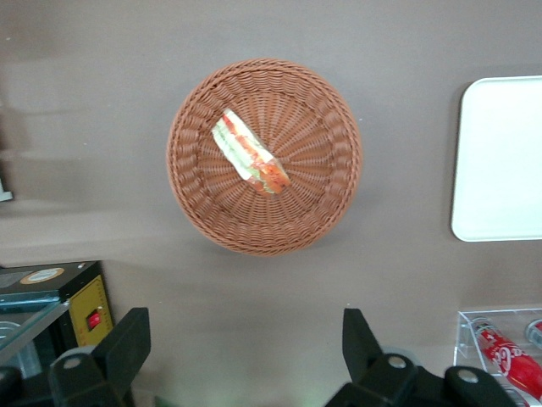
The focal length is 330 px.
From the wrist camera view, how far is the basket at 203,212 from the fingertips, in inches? 14.9 in, roughly.
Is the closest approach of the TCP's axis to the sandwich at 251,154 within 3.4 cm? No.
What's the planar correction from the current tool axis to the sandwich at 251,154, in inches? Go 0.6 in left and 3.0 in up.
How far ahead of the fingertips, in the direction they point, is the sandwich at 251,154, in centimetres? Still 30.0 cm.
